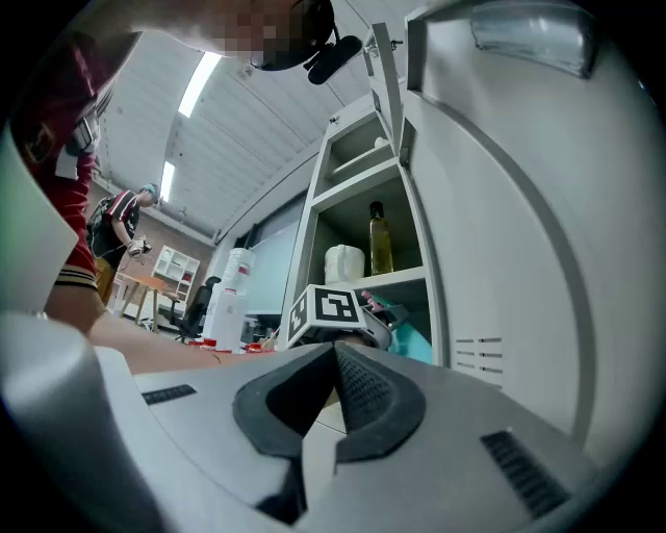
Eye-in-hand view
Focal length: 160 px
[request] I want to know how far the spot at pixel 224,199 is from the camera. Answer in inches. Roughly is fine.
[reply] roughly 105 inches
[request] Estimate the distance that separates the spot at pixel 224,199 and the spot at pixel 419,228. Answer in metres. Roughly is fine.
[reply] roughly 3.66 metres
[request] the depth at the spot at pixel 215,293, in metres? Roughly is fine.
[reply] roughly 1.22 metres
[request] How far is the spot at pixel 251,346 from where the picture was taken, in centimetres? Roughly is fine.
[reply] roughly 78 centimetres
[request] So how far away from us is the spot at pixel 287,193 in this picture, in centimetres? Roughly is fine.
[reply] roughly 233 centimetres
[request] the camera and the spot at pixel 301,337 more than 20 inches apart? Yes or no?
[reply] no
